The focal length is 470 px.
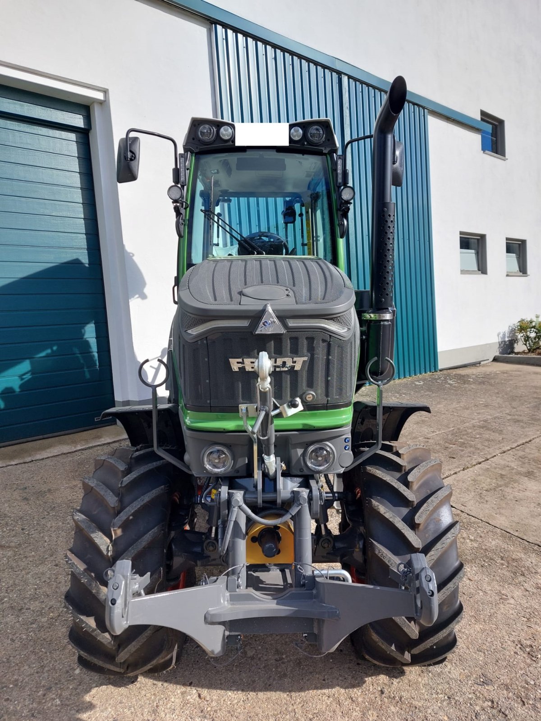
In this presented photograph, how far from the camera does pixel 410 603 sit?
67.1 inches

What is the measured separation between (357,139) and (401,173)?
22.0 inches

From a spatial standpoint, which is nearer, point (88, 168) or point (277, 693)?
point (277, 693)

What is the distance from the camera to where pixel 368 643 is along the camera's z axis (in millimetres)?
2049

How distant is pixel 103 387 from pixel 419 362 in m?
6.02

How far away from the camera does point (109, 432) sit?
589 centimetres

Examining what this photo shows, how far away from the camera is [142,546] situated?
2002 mm

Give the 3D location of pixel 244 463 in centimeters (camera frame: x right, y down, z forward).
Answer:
(-12, 46, 210)

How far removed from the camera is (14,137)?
17.5 ft

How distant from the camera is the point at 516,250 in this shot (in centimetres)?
1220

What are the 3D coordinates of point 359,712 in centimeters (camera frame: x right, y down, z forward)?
(37, 147, 195)

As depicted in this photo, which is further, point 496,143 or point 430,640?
point 496,143

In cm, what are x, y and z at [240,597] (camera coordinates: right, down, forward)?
(-11, 91, 180)

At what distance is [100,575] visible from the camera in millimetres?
1976

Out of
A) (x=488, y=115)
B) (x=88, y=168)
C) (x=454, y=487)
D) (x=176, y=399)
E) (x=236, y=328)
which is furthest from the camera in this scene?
(x=488, y=115)

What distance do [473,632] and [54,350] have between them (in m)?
5.26

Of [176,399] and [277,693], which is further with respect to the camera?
[176,399]

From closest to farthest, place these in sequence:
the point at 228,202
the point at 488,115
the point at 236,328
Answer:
the point at 236,328
the point at 228,202
the point at 488,115

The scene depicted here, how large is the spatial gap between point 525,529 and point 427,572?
7.19ft

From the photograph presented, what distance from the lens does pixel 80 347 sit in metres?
5.95

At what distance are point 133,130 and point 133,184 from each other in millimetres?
3051

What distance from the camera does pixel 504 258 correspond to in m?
11.3

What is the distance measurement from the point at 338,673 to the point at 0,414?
484 cm
